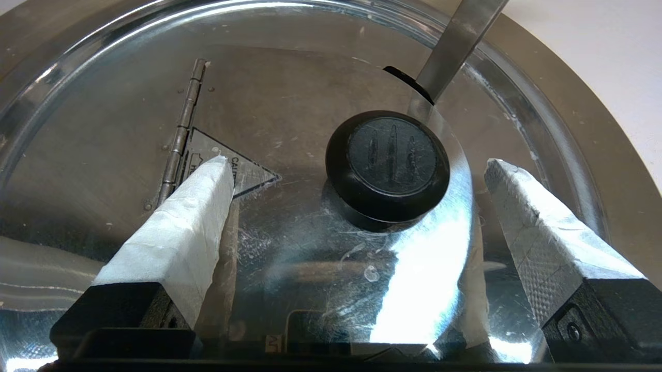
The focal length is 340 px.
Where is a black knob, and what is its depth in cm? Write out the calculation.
Position in the image: (388, 168)
Edge pixels: (351, 116), (423, 215)
Apparent span = √((423 − 351)² + (215 − 116)²) = 122 px
Actual span ≈ 4.5 cm
Depth = focal length × actual span ÷ apparent span = 340 × 4.5 ÷ 122 = 12.5 cm
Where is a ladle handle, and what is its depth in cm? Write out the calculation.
Position in the image: (455, 47)
Edge pixels: (443, 32), (471, 52)
Apparent span = √((471 − 443)² + (52 − 32)²) = 34 px
Actual span ≈ 1.5 cm
Depth = focal length × actual span ÷ apparent span = 340 × 1.5 ÷ 34 = 15.0 cm
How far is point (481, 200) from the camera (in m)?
0.144
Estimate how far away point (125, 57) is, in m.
0.160
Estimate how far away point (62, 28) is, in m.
0.157
